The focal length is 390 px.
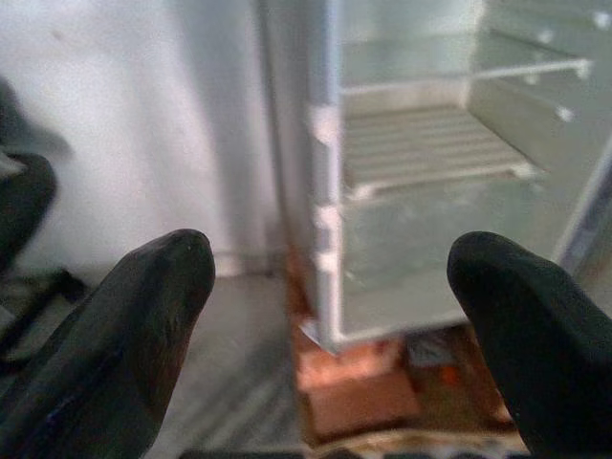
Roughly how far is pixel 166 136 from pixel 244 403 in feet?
2.066

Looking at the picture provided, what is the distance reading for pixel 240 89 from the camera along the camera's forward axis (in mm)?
838

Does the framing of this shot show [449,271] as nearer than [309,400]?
Yes

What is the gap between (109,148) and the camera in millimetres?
884

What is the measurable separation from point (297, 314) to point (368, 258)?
0.627 ft

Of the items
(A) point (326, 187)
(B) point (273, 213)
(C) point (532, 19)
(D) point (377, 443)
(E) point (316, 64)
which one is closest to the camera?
(E) point (316, 64)

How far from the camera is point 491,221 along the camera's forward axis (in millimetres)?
699

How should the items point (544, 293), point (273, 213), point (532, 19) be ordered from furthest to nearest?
point (273, 213)
point (532, 19)
point (544, 293)

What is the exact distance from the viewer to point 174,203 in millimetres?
986

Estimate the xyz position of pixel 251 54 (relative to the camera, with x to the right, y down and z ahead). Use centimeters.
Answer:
(-11.2, -36.4, 79.8)

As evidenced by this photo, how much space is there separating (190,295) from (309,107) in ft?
1.185

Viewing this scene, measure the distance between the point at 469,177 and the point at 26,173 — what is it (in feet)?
2.710

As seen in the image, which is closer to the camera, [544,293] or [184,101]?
[544,293]

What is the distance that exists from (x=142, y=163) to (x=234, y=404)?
59.7cm

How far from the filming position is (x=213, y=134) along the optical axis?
0.889 metres

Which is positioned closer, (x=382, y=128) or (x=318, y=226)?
(x=318, y=226)

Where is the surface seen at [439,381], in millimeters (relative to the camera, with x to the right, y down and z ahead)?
(297, 335, 853)

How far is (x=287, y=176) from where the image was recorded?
0.840 meters

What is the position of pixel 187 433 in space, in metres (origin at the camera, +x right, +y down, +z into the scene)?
(-0.252, 0.435, 0.822)

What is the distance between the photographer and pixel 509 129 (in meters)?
0.703

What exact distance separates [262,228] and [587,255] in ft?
2.392

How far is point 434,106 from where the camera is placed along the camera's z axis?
31.56 inches

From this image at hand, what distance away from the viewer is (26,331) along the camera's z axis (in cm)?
94.9
